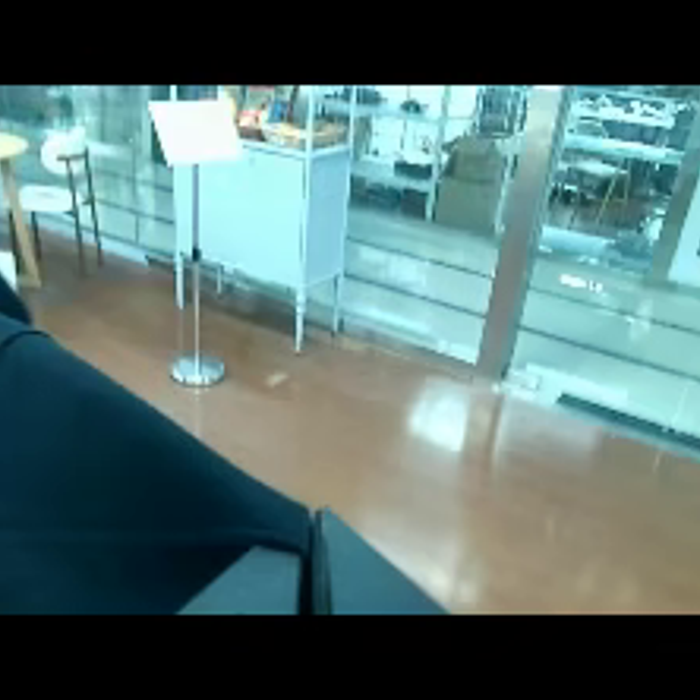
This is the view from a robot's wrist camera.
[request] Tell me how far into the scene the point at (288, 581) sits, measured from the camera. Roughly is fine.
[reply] 14 cm
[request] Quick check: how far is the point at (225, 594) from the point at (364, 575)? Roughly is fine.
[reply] 3 cm
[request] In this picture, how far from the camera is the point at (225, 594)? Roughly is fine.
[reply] 13 cm
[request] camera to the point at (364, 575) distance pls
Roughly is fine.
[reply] 15 cm
